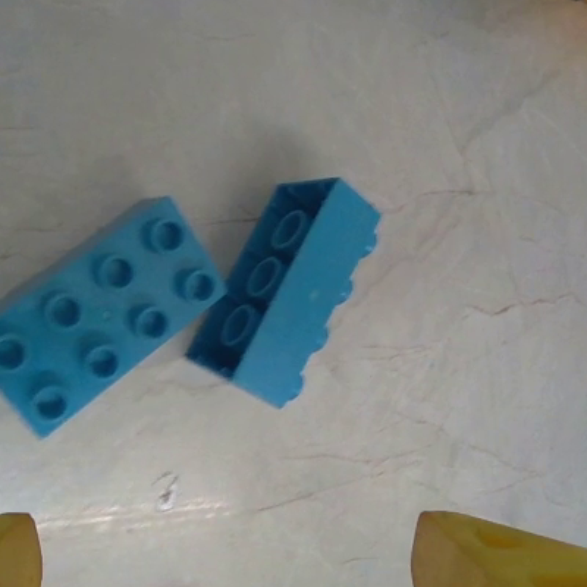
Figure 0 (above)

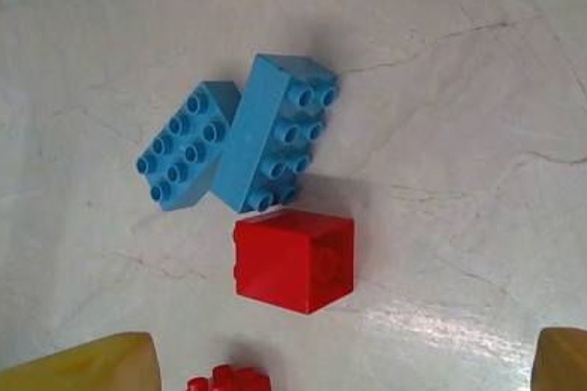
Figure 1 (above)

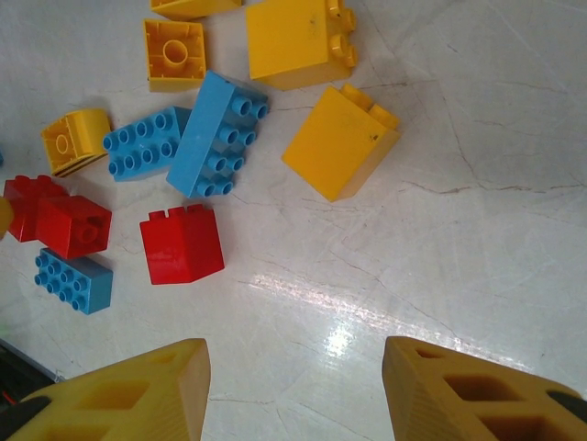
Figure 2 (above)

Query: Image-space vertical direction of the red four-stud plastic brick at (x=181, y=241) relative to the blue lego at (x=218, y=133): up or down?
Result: Down.
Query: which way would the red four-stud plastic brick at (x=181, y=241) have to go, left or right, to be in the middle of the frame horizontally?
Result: Right.
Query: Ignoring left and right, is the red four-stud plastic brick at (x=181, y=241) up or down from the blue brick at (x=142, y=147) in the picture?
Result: Down.
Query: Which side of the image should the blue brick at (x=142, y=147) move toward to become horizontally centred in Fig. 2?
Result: Right.
